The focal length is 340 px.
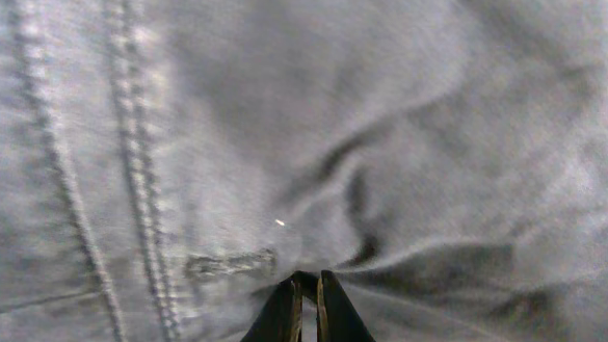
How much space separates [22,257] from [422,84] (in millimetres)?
115

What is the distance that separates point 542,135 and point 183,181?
0.372 ft

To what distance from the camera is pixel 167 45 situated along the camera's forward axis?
7.5cm

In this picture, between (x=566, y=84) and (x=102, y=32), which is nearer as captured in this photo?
(x=102, y=32)

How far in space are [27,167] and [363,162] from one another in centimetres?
8.4

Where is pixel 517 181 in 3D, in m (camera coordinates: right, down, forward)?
(0.073, 0.004, 0.113)

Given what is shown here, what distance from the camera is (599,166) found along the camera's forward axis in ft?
0.384

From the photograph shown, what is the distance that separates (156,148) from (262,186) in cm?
2.9

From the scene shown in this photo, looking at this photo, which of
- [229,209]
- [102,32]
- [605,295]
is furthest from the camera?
[605,295]

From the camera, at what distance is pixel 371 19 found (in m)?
0.083

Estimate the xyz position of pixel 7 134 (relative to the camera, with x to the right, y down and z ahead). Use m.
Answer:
(-0.066, -0.008, 0.076)

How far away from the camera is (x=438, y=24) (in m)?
0.087

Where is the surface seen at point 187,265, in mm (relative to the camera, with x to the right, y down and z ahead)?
(-34, 28, 100)

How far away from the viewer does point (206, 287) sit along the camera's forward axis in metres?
0.104

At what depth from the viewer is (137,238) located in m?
0.093

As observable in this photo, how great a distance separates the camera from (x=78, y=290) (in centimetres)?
9.6

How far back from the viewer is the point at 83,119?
0.256 ft

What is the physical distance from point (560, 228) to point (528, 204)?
2.3cm

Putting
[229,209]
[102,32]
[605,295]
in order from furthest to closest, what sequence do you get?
1. [605,295]
2. [229,209]
3. [102,32]

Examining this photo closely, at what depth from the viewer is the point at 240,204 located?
94 millimetres

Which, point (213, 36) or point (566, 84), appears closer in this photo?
point (213, 36)

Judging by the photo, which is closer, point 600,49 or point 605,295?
point 600,49

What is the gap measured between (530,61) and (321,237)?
8.2 centimetres
